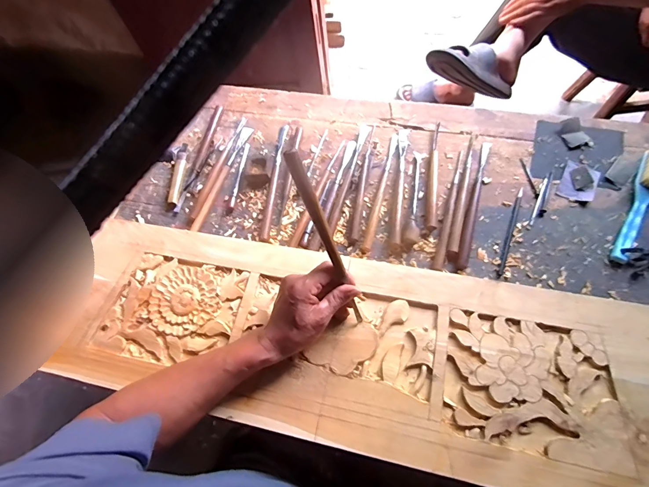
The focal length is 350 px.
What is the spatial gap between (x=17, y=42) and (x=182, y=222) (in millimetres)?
1556

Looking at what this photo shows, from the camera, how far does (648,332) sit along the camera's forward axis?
45.3 cm

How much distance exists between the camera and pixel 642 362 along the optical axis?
439mm

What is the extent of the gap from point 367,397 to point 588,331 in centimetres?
30.2

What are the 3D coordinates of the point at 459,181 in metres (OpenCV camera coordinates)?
(0.243, -0.112, 0.625)

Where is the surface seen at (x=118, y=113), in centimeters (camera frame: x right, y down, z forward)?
(-95.5, -60.6, 161.6)

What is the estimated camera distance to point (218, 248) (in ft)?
1.911

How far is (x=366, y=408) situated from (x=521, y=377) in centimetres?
20.5

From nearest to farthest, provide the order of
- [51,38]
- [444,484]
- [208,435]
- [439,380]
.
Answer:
[439,380] < [444,484] < [208,435] < [51,38]

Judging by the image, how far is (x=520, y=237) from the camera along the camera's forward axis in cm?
57.7

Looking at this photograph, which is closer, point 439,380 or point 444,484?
point 439,380

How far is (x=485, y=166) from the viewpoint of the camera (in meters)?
0.631

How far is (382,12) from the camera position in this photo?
158.4cm

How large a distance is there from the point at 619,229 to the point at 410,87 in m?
0.961

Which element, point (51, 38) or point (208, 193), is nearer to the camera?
point (208, 193)

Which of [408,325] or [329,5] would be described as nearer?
[408,325]

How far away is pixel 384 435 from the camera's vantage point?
1.429 ft

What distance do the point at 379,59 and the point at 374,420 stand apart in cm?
149.4

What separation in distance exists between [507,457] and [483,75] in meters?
0.750

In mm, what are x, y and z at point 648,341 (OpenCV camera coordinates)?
(419, 127, 450)

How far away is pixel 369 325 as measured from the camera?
0.497m

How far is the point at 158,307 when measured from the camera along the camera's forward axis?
54.1 cm

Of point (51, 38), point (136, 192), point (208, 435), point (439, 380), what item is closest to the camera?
point (439, 380)
